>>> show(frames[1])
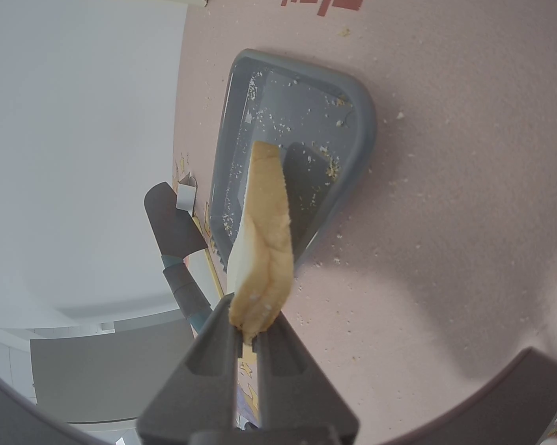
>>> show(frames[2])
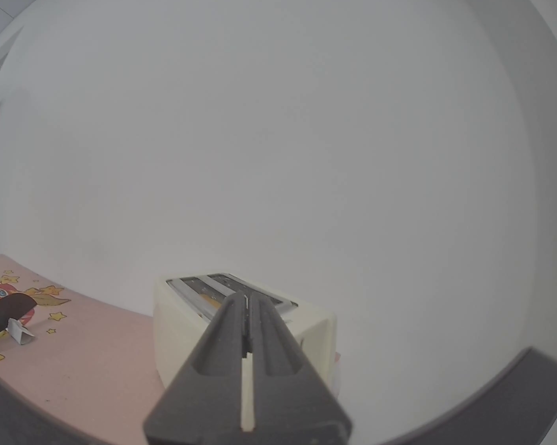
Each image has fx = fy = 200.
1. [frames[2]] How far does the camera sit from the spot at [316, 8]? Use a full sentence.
In camera coordinates, the spot at [316, 8] has a depth of 392 millimetres.
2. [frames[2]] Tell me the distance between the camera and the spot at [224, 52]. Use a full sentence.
Measured from the camera, the spot at [224, 52] is 396 millimetres away.
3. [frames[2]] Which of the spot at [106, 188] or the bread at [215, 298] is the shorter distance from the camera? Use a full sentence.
When the spot at [106, 188] and the bread at [215, 298] are compared by distance to the camera, the closer is the bread at [215, 298].
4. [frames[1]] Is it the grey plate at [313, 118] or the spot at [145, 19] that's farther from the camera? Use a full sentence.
Between the grey plate at [313, 118] and the spot at [145, 19], the greater distance from the camera belongs to the spot at [145, 19].
